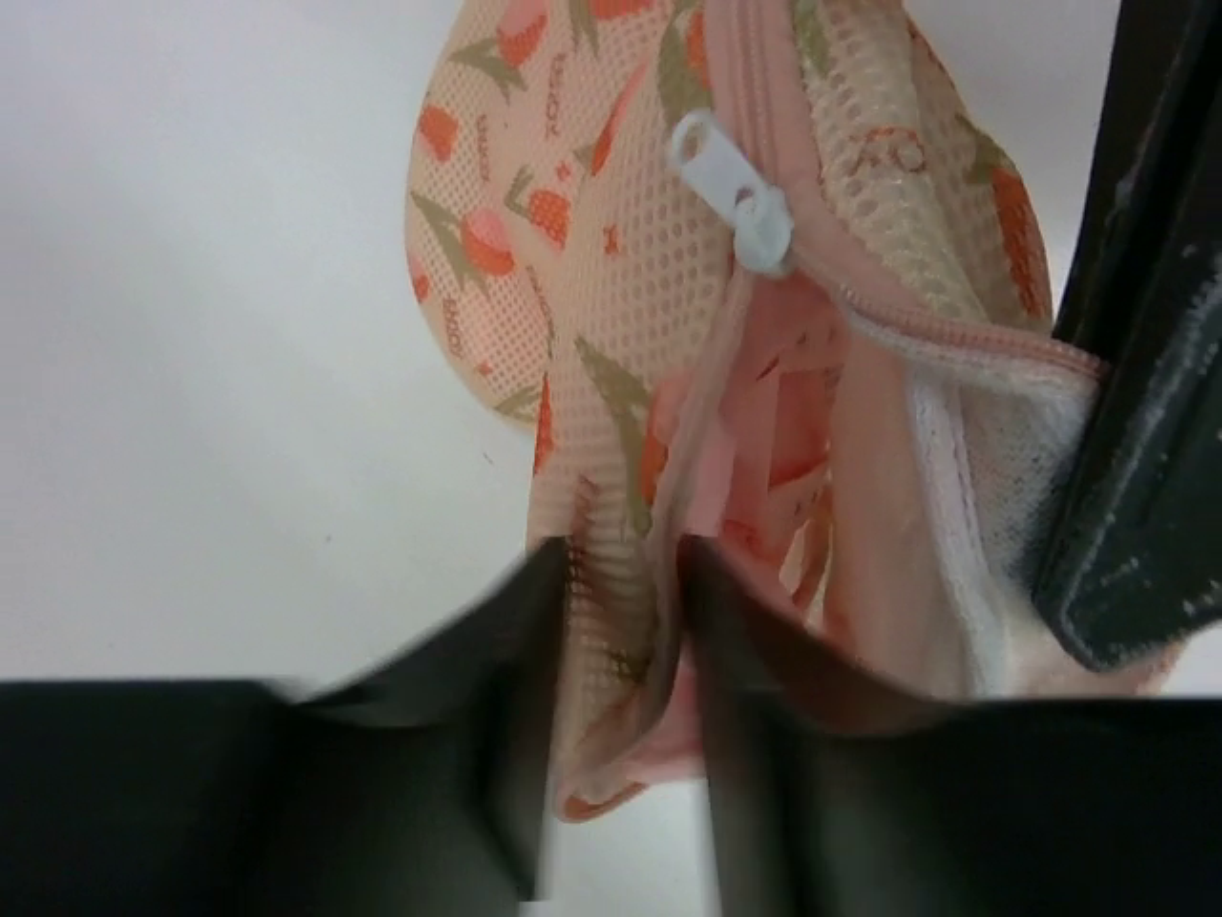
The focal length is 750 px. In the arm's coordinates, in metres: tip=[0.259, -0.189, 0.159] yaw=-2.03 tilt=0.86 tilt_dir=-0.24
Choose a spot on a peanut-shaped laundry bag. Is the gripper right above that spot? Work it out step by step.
Peanut-shaped laundry bag: at (728, 249)
Going straight down, the gripper lands at: (625, 555)
Offset right in the image: about 0.025 m
Offset up in the image: about 0.050 m
Image right, in the arm's axes = (cos(yaw), sin(yaw)) = (cos(-2.03), sin(-2.03)) = (-0.443, -0.896)
Image up, in the arm's axes = (-sin(yaw), cos(yaw)) = (0.896, -0.443)
Move = offset right * image right + offset up * image up = 0.025 * (-0.443, -0.896) + 0.050 * (0.896, -0.443) = (0.034, -0.045) m
Goal = tip + move = (0.259, -0.189) + (0.034, -0.045) = (0.293, -0.234) m
Distance to move = sqrt(0.034^2 + (-0.045)^2) = 0.056 m
Lined up (within 0.02 m)? 0.056 >= 0.02, so no
